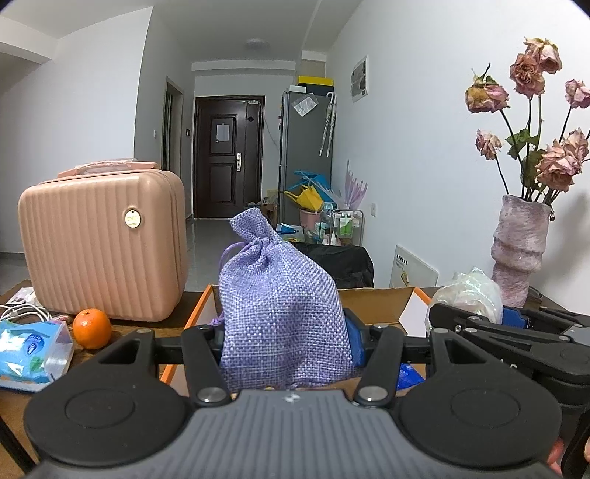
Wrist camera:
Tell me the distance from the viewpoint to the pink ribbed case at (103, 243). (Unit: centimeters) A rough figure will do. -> 33
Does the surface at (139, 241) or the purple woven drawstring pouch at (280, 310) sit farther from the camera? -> surface at (139, 241)
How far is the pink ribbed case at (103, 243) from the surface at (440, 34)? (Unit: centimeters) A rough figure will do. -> 144
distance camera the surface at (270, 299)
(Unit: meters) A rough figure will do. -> 0.11
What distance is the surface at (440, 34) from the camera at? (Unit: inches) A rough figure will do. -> 33
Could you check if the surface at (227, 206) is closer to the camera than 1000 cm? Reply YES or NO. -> YES.
